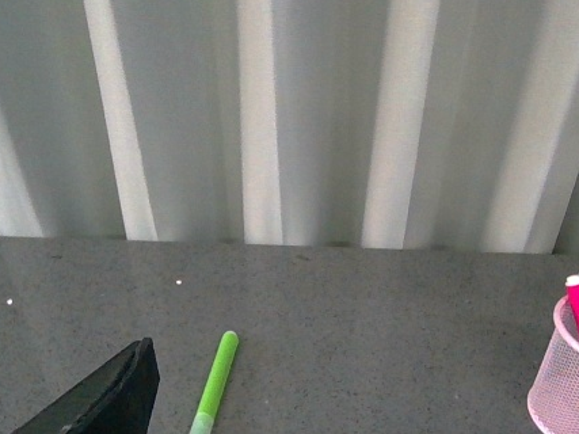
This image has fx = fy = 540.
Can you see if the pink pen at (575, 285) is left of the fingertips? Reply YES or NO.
NO
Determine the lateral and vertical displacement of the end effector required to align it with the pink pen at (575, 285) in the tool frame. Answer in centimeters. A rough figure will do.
17 centimeters to the right / 14 centimeters down
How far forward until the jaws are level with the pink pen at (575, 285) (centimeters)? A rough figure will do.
~24 centimeters
